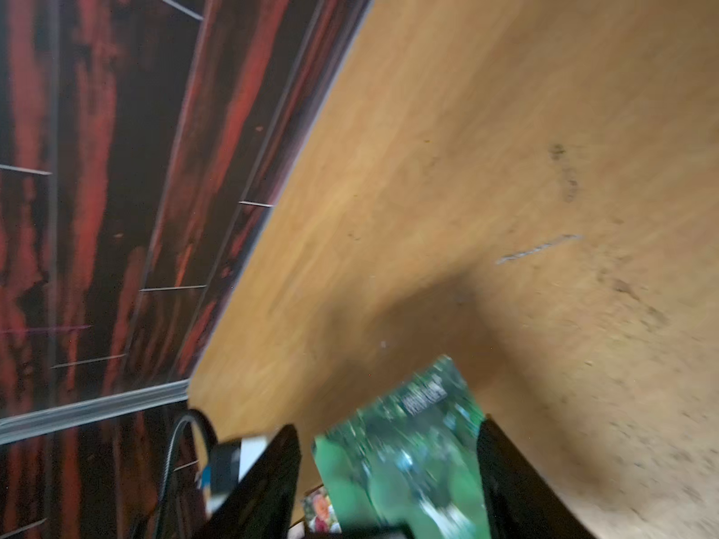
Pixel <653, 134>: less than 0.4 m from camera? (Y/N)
Y.
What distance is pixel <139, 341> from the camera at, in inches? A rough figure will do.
28 in.
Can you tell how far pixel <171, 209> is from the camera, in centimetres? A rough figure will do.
52 cm.
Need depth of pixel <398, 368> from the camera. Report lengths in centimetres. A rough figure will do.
32 cm.
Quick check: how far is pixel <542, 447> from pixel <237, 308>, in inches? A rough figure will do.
23 in.
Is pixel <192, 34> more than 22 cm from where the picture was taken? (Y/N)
Y.
